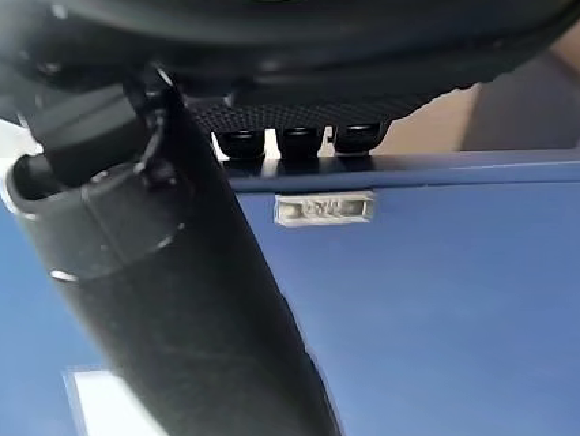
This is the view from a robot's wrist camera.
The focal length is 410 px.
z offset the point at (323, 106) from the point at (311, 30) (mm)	21
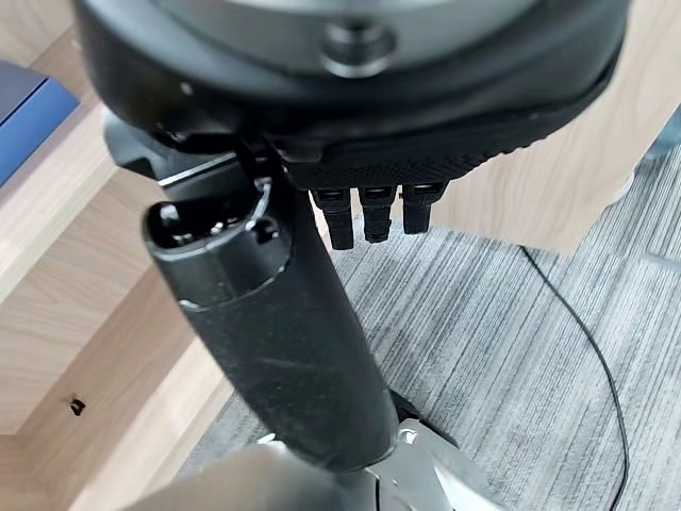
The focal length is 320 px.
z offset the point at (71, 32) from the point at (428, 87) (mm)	422
